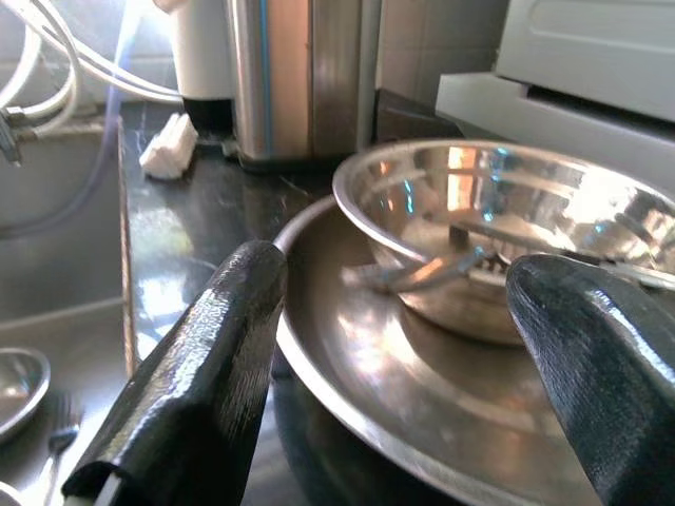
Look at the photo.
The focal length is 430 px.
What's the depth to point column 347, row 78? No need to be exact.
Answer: Somewhere near 12 inches.
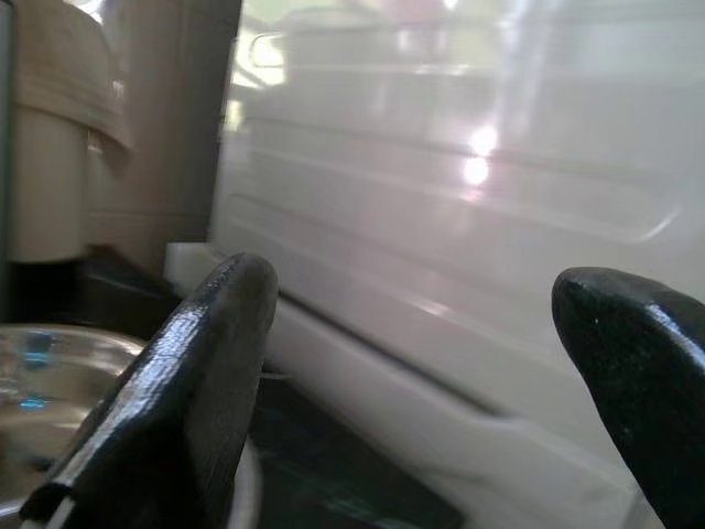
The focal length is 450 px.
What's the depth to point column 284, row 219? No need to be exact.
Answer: Somewhere near 17 inches.
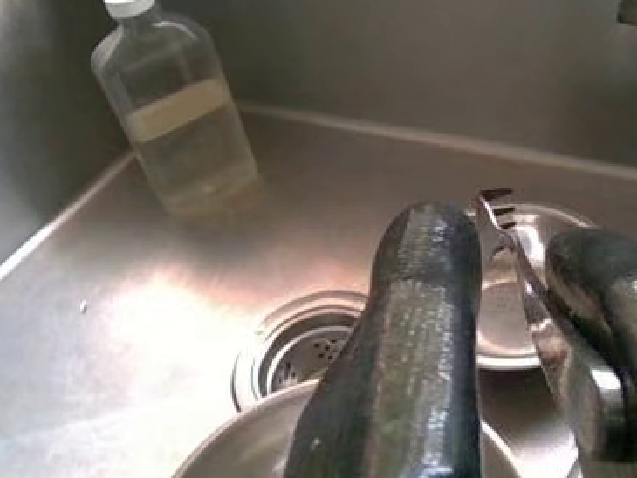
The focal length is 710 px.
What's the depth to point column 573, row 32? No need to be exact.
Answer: Somewhere near 16 inches.
